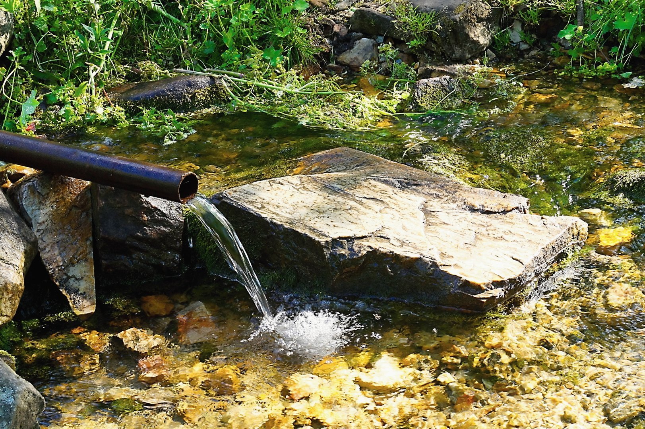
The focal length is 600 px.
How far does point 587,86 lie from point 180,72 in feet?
13.1

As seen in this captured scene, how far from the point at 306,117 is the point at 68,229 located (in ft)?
8.16

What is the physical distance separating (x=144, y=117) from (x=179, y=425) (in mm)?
3314

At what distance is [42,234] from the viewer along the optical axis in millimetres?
3377

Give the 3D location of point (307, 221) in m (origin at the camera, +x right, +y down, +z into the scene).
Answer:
(-0.08, 0.04, 3.30)

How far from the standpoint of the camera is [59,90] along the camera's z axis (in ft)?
16.8

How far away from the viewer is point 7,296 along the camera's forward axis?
285 centimetres

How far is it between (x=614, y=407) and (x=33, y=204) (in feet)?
10.2

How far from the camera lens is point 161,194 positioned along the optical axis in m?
3.10

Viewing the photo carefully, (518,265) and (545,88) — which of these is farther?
(545,88)

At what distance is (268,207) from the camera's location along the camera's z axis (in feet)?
11.2

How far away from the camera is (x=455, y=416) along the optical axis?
8.18ft

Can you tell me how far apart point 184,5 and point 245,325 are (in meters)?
4.46

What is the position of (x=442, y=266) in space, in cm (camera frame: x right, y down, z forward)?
(61, 26, 307)

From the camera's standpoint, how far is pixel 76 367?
2867 millimetres

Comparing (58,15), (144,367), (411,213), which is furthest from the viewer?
(58,15)

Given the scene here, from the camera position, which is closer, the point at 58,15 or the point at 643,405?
the point at 643,405

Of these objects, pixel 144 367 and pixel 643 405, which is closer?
pixel 643 405

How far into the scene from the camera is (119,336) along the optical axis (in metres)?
3.08

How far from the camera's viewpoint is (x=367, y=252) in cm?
312

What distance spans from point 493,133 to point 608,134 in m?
0.90

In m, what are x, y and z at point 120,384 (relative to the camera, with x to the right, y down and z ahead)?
(-0.93, 0.78, 2.75)

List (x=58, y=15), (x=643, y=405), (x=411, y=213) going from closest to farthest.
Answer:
(x=643, y=405), (x=411, y=213), (x=58, y=15)
